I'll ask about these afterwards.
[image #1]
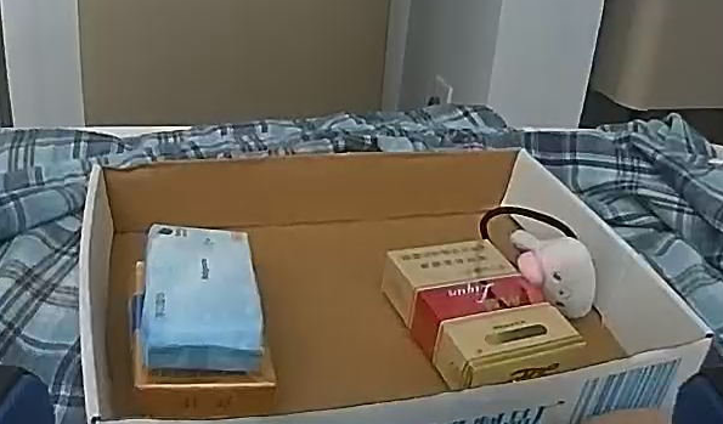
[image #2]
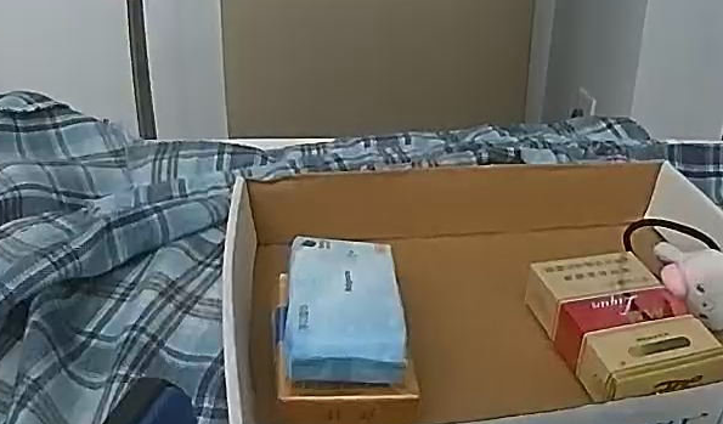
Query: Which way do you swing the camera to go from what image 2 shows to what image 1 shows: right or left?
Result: right
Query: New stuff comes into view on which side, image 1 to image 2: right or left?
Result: left
